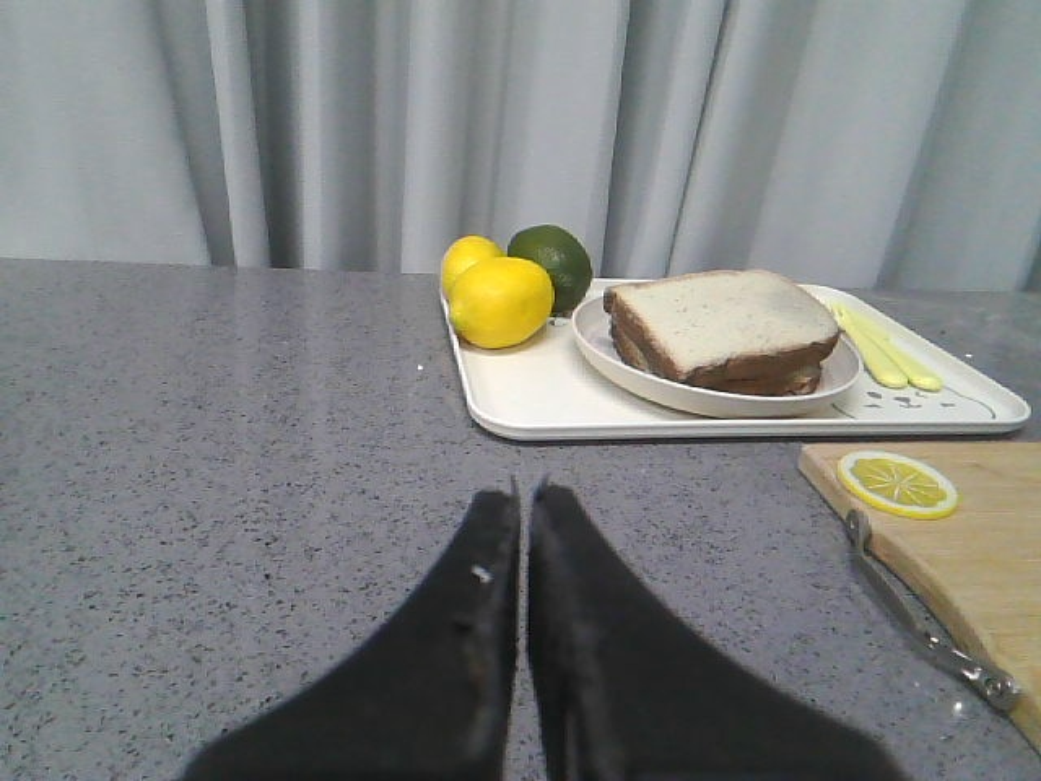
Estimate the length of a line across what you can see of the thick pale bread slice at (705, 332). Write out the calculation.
True span ~ 14.8 cm
Edge pixels: (612, 332), (838, 332)
Span in pixels = 838 - 612 = 226 px
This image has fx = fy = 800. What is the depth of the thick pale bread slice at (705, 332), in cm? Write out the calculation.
Distance from the camera = focal length * true span / span in pixels = 800 * 14.8 / 226 = 52.4 cm
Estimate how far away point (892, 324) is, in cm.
68.0
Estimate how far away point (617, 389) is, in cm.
53.6
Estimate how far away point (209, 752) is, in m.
0.059
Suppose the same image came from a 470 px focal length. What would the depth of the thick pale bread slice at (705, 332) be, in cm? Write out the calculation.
Distance from the camera = focal length * true span / span in pixels = 470 * 14.8 / 226 = 30.8 cm
